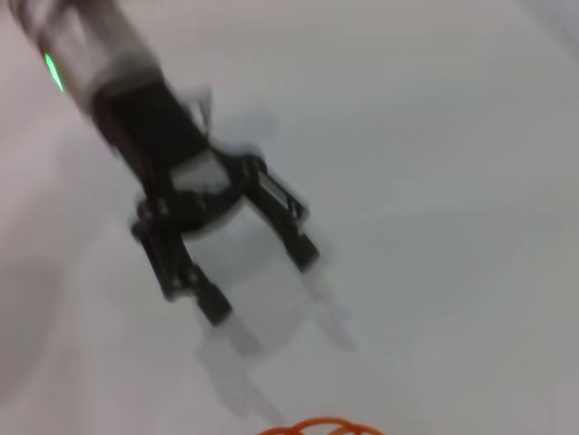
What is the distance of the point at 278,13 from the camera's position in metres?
0.69

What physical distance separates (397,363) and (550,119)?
0.28 meters

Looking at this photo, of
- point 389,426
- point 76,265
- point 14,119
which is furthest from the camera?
point 14,119

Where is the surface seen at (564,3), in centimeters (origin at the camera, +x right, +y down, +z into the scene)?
(27.0, -20.9, 64.7)

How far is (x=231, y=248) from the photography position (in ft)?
1.53

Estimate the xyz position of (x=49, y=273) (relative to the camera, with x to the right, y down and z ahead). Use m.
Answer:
(-0.167, 0.039, 0.454)

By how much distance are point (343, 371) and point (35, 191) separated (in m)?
0.28

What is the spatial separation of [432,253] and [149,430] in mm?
224

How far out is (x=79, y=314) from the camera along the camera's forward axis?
1.409 ft

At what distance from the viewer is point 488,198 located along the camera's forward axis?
1.627 ft

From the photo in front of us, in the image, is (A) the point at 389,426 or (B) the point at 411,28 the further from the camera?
(B) the point at 411,28

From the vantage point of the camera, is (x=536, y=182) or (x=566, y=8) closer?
(x=536, y=182)

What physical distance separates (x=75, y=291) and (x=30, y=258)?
0.05 m

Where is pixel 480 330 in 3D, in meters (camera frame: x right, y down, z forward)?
(0.121, 0.072, 0.413)

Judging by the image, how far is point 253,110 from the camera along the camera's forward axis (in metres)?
0.58

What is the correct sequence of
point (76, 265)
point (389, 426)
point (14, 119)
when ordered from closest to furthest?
point (389, 426) → point (76, 265) → point (14, 119)

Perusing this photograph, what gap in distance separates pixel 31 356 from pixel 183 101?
0.27m

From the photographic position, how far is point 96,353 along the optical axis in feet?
1.34

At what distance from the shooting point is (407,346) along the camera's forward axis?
0.41 meters

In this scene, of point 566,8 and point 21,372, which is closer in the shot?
point 21,372

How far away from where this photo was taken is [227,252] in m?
0.46

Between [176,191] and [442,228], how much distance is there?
22.1 cm

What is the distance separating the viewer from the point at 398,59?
627 millimetres
